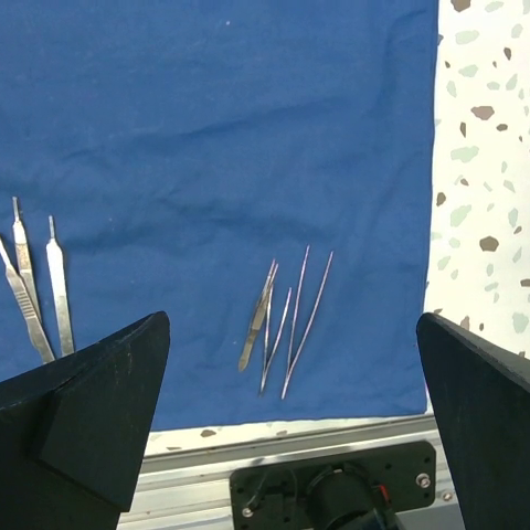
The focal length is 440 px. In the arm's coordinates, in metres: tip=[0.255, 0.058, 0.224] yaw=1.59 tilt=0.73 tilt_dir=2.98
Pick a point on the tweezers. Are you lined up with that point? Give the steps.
Tweezers: at (260, 309)
Going straight down, the gripper lands at: (256, 252)
Error right in the picture ≈ 0.002 m
Error up in the picture ≈ -0.048 m
Picture right, in the arm's axes = (cos(yaw), sin(yaw)) = (cos(1.59), sin(1.59)) = (-0.019, 1.000)
Picture up, in the arm's axes = (-sin(yaw), cos(yaw)) = (-1.000, -0.019)
Move = error right * picture right + error up * picture up = 0.002 * (-0.019, 1.000) + (-0.048) * (-1.000, -0.019) = (0.048, 0.003) m
New position = tip + move = (0.255, 0.058) + (0.048, 0.003) = (0.303, 0.061) m
Length of the move = sqrt(0.048^2 + 0.003^2) = 0.048 m
Lined up (within 0.02 m)? 0.048 >= 0.02, so no
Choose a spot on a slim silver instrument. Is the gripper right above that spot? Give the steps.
Slim silver instrument: at (36, 334)
Going straight down, the gripper lands at: (256, 252)
Error right in the picture ≈ -0.173 m
Error up in the picture ≈ -0.061 m
Picture right, in the arm's axes = (cos(yaw), sin(yaw)) = (cos(1.59), sin(1.59)) = (-0.019, 1.000)
Picture up, in the arm's axes = (-sin(yaw), cos(yaw)) = (-1.000, -0.019)
Move = error right * picture right + error up * picture up = -0.173 * (-0.019, 1.000) + (-0.061) * (-1.000, -0.019) = (0.064, -0.172) m
New position = tip + move = (0.255, 0.058) + (0.064, -0.172) = (0.319, -0.114) m
Length of the move = sqrt(0.064^2 + (-0.172)^2) = 0.184 m
Lined up (within 0.02 m)? 0.184 >= 0.02, so no
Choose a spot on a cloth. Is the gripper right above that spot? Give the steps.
Cloth: at (201, 138)
Going straight down, the gripper lands at: (256, 252)
Error right in the picture ≈ -0.040 m
Error up in the picture ≈ 0.088 m
Picture right, in the arm's axes = (cos(yaw), sin(yaw)) = (cos(1.59), sin(1.59)) = (-0.019, 1.000)
Picture up, in the arm's axes = (-sin(yaw), cos(yaw)) = (-1.000, -0.019)
Move = error right * picture right + error up * picture up = -0.040 * (-0.019, 1.000) + 0.088 * (-1.000, -0.019) = (-0.087, -0.042) m
New position = tip + move = (0.255, 0.058) + (-0.087, -0.042) = (0.168, 0.016) m
Length of the move = sqrt((-0.087)^2 + (-0.042)^2) = 0.097 m
Lined up (within 0.02 m)? 0.097 >= 0.02, so no
